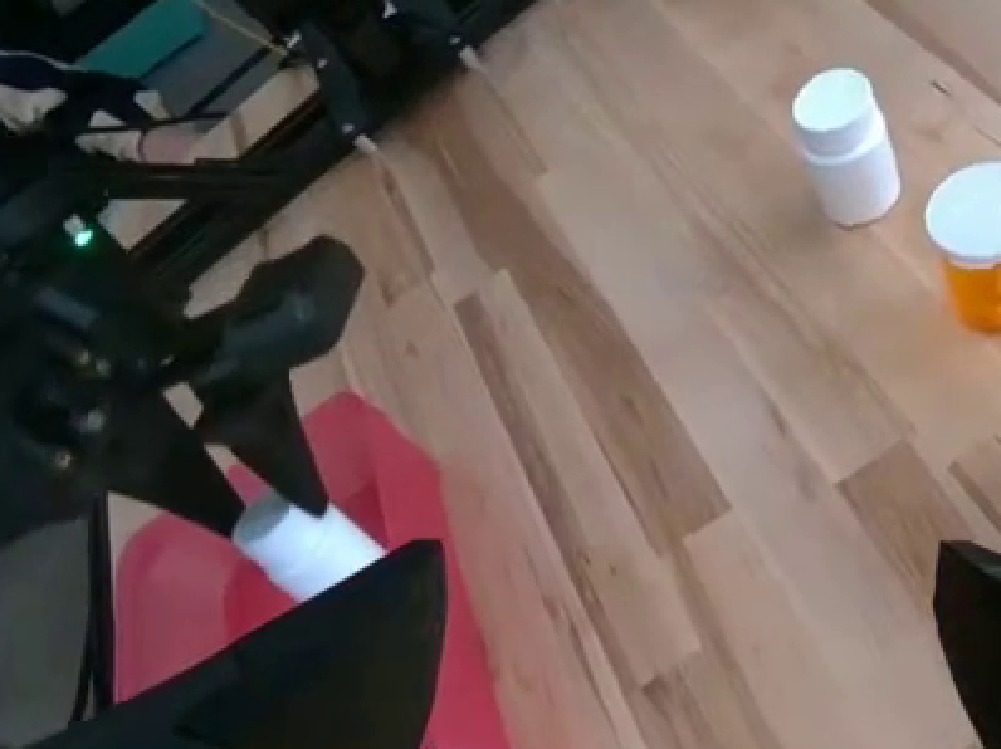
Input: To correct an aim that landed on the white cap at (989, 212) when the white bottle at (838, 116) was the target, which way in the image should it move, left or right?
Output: left
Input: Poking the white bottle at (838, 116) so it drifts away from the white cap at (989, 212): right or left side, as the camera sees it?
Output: right
